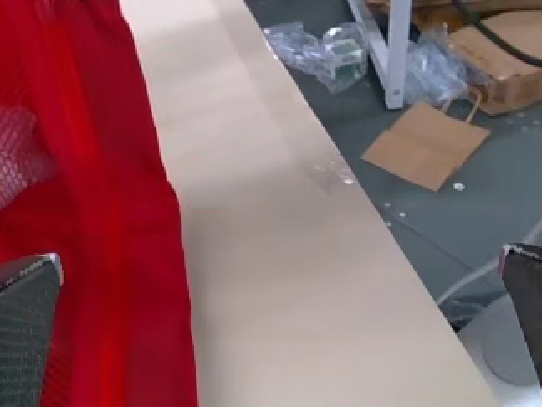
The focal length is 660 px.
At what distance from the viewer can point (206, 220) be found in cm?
35.3

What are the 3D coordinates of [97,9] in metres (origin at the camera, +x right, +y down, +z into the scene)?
(-0.081, -0.091, 0.308)

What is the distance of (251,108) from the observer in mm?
428

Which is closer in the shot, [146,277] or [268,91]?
[146,277]

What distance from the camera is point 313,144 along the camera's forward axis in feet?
1.289

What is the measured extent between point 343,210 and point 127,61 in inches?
5.27

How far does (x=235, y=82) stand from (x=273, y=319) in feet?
0.660

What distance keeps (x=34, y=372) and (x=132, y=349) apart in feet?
0.647

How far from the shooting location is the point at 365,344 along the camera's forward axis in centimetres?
29.3

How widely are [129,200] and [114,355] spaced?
92mm

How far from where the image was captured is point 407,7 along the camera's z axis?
55.94 inches

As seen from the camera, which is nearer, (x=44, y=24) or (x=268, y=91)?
(x=44, y=24)

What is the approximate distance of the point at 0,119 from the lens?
1.047ft

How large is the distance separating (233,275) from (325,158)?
0.321 feet

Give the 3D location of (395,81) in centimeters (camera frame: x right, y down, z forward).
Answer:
(28.0, -27.5, 152.9)

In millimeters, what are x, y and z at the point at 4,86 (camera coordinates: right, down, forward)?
(-128, -56, 312)

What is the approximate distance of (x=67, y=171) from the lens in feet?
1.085

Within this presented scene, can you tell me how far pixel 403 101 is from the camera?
1.587 meters

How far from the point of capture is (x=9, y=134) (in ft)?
1.062

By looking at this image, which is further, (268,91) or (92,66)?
(268,91)

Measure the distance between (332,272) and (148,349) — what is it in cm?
9.7
